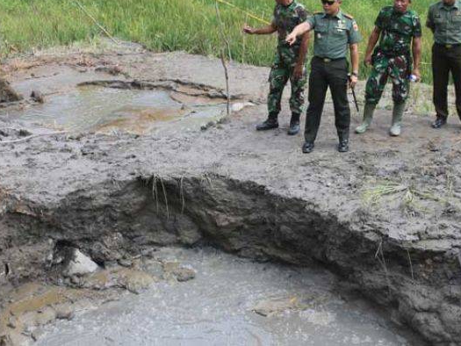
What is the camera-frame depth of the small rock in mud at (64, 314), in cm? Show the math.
Opposite edges: (55, 313), (74, 313)
True size parallel to the image plane: about 12.7 cm
Size in pixels = 74 - 55 = 19 px
Focal length: about 710 px
Distance from the camera = focal length * true size / size in pixels = 710 * 12.7 / 19 = 474.6 cm
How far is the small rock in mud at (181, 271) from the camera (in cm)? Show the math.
Opposite edges: (162, 267), (195, 275)
True size parallel to the image plane: about 25.8 cm
Size in pixels = sqrt((195 - 162)^2 + (275 - 267)^2) = 34 px
Distance from the camera = focal length * true size / size in pixels = 710 * 25.8 / 34 = 538.8 cm
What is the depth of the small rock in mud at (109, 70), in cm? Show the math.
Opposite edges: (94, 70), (122, 70)
True size parallel to the image plane: about 35.8 cm
Size in pixels = 122 - 94 = 28 px
Distance from the camera = focal length * true size / size in pixels = 710 * 35.8 / 28 = 907.8 cm
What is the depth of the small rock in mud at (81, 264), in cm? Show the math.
Opposite edges: (65, 267), (98, 267)
True size parallel to the image plane: about 24.9 cm
Size in pixels = 98 - 65 = 33 px
Distance from the camera = focal length * true size / size in pixels = 710 * 24.9 / 33 = 535.7 cm
